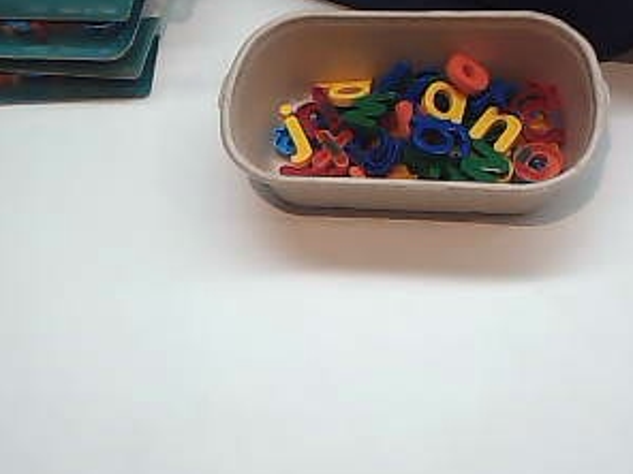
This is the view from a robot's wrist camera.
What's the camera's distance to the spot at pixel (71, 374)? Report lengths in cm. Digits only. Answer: 48.2
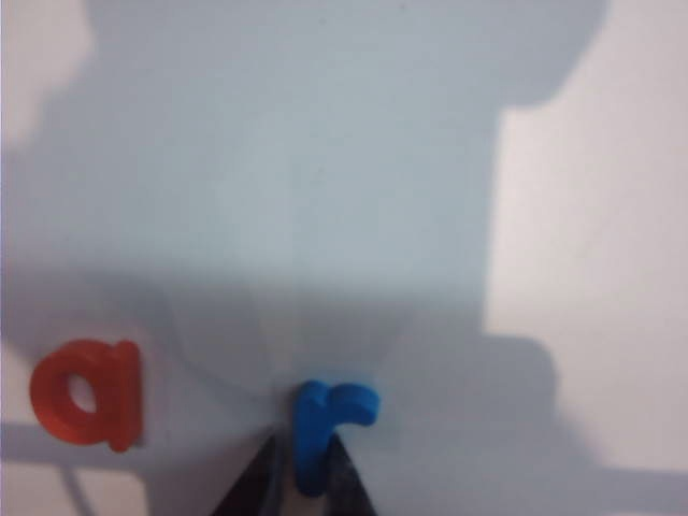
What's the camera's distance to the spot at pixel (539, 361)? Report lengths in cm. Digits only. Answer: 9.2
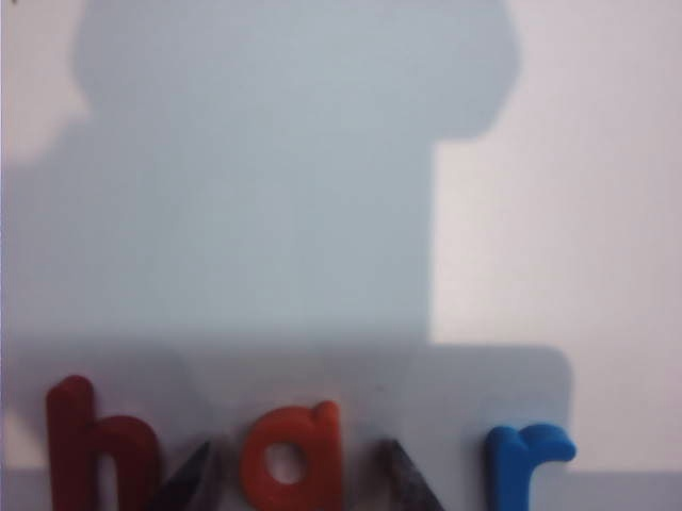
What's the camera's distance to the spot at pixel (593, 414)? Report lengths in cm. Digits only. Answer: 10.1
